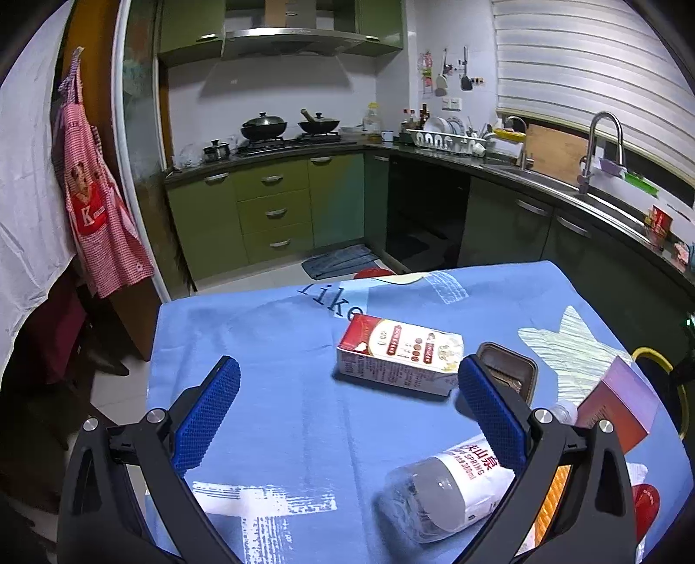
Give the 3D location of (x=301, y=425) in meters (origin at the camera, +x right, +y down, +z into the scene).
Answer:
(-0.038, 0.122, 0.210)

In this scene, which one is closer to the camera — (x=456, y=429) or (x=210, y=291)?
(x=456, y=429)

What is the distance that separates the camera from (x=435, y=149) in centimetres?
139.6

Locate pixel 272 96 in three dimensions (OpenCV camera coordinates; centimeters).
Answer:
(-54.6, -143.5, 159.5)

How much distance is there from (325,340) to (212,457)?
174 mm

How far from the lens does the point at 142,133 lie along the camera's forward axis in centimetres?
84.5

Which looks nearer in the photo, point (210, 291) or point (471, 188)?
point (471, 188)

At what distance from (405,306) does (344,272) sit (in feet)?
4.760

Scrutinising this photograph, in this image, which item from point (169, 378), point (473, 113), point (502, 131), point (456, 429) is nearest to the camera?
point (456, 429)

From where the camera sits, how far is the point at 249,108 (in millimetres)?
1573

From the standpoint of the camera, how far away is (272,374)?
0.255 m

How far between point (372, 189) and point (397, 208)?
28.1cm

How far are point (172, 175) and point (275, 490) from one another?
5.316ft

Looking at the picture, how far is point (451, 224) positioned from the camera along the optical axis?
1.183m

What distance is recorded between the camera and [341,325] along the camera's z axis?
0.314 meters

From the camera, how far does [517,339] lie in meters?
0.276

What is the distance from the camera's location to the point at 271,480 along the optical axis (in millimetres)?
165

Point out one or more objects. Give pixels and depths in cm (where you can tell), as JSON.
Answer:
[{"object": "clear plastic bottle", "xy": [443, 486]}, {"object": "sink", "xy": [614, 208]}, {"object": "red-and-white carton", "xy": [398, 354], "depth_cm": 23.3}, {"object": "blue tablecloth", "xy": [269, 339], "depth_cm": 29.1}, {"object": "purple-and-brown box", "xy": [619, 401]}, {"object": "dark small tin", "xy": [508, 369], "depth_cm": 23.4}]
